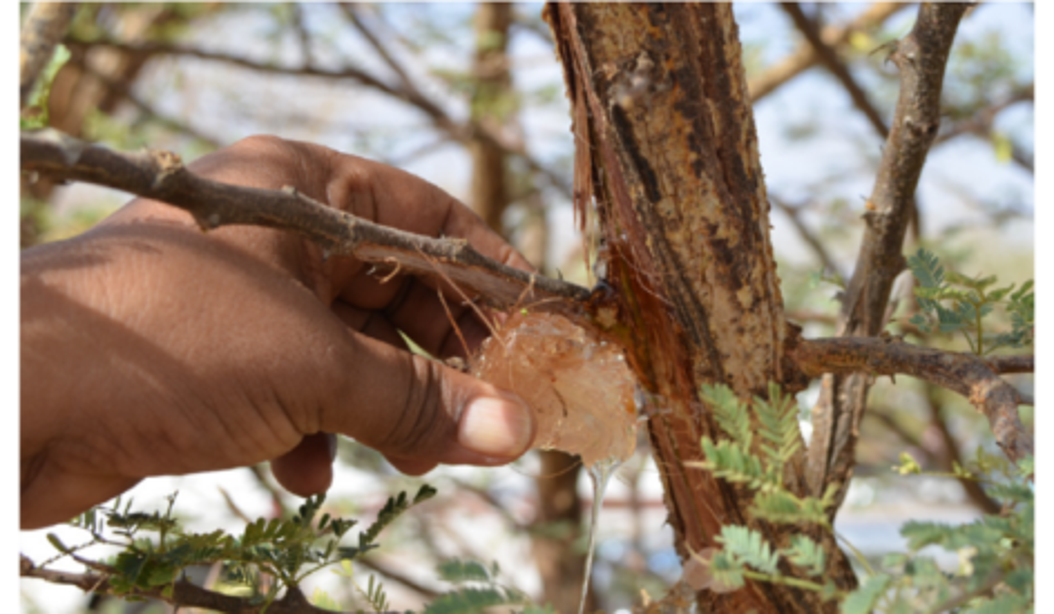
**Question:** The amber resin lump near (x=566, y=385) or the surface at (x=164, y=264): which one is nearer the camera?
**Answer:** The surface at (x=164, y=264)

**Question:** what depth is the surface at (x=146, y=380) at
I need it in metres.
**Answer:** 0.271 m

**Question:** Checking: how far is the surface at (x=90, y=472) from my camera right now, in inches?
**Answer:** 11.0 in

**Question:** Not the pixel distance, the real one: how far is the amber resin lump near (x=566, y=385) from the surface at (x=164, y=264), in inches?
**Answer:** 4.7 in

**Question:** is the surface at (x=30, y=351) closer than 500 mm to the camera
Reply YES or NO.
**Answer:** YES

